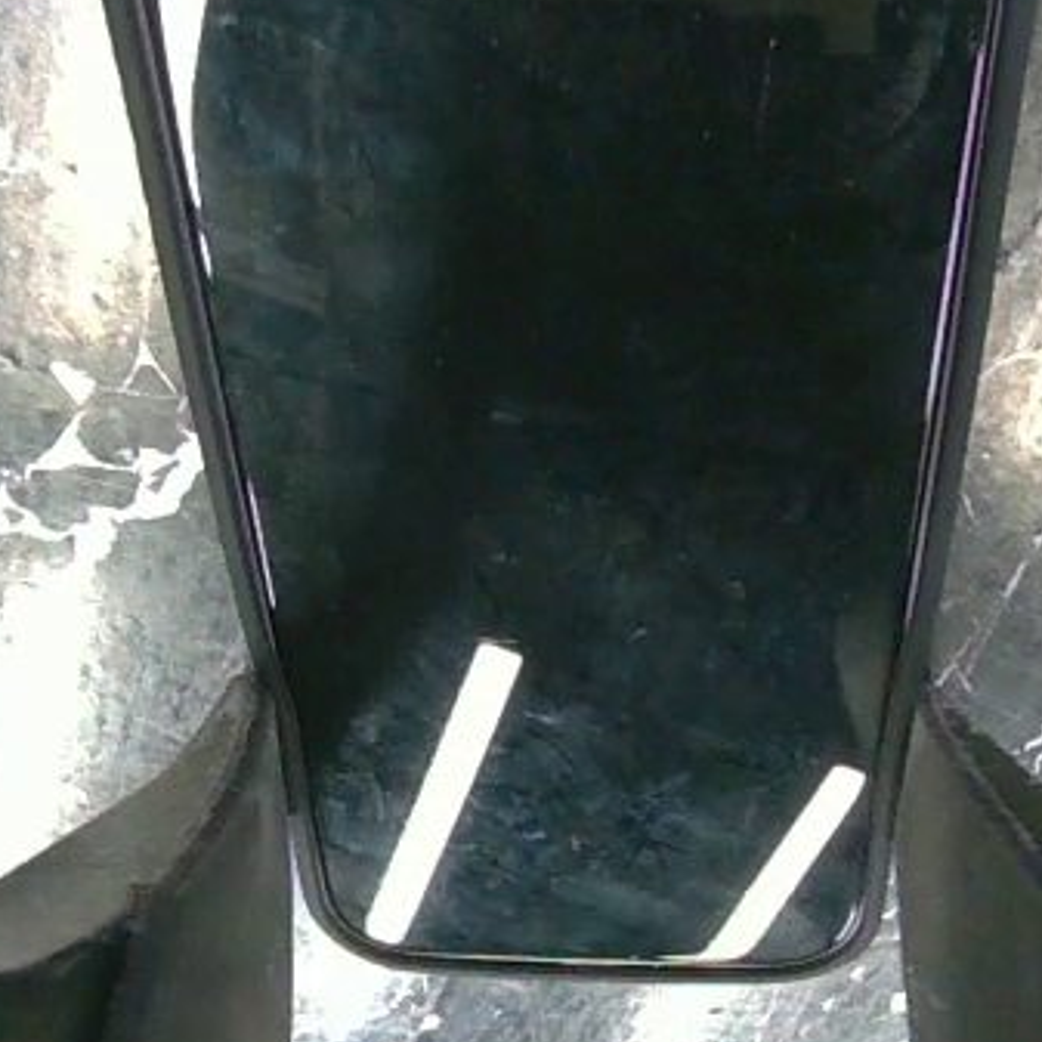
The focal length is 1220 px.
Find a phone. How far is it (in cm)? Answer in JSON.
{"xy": [576, 149], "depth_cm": 10.9}
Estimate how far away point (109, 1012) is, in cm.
7.3
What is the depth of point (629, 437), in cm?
12.4
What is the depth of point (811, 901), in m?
0.162
